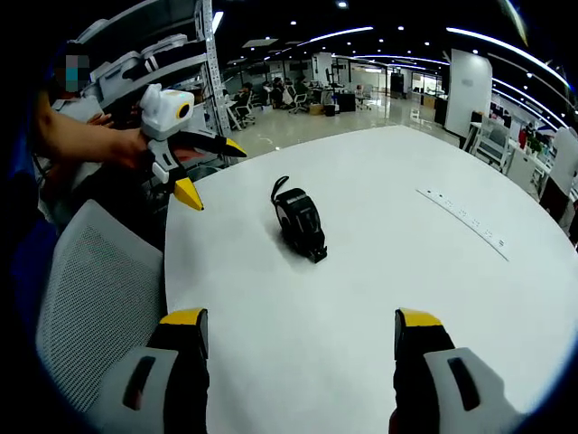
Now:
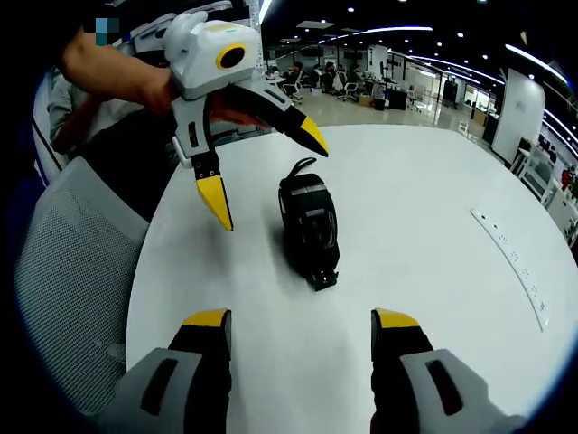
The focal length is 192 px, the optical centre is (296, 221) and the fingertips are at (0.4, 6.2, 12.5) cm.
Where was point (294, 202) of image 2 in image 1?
[291, 207]
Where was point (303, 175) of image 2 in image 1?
[291, 190]
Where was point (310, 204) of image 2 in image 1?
[301, 206]
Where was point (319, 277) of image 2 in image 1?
[315, 253]
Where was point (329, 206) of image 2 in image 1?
[312, 205]
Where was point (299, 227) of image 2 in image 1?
[297, 222]
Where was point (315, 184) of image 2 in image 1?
[301, 194]
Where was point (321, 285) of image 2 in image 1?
[317, 258]
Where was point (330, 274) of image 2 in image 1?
[321, 249]
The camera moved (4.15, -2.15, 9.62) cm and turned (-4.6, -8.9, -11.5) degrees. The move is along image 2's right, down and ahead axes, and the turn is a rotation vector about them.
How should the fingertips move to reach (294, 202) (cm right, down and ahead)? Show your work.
In image 1: (291, 207)
Lens distortion: small
Corrected for the turn = (291, 207) rotated by (4.6, 8.9, 11.5) degrees = (325, 194)
Parallax in x = 325 - 294 = 31 px
Pixels from centre = 325 - 296 = 29 px
Depth = (focal length * move right - pixels from centre * move ahead) / parallax = (192 * 4.15 - 29 * 9.62) / 31 = (796.8 - 278.98) / 31 = 517.82 / 31 = 16.7 cm
Right of the camera = (x - centre x) * depth / focal length = (294 - 296) * 16.7 / 192 = -0.2 cm
Down from the camera = (y - centre y) * depth / focal length = (202 - 221) * 16.7 / 192 = -1.7 cm
Offset = (right, down, depth) - fingertips = (-0.2, -1.7, 16.7) - (0.4, 6.2, 12.5) = (-0.6, -7.9, 4.2) cm
Would the fingertips close on that exact spot? no
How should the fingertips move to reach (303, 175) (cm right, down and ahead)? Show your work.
In image 1: (291, 190)
Lens distortion: small
Corrected for the turn = (291, 190) rotated by (4.6, 8.9, 11.5) degrees = (329, 176)
Parallax in x = 329 - 303 = 26 px
Pixels from centre = 329 - 296 = 33 px
Depth = (focal length * move right - pixels from centre * move ahead) / parallax = (192 * 4.15 - 33 * 9.62) / 26 = (796.8 - 317.46) / 26 = 479.34 / 26 = 18.4 cm
Right of the camera = (x - centre x) * depth / focal length = (303 - 296) * 18.4 / 192 = 0.7 cm
Down from the camera = (y - centre y) * depth / focal length = (175 - 221) * 18.4 / 192 = -4.4 cm
Offset = (right, down, depth) - fingertips = (0.7, -4.4, 18.4) - (0.4, 6.2, 12.5) = (0.3, -10.6, 5.9) cm
Would the fingertips close on that exact spot? no
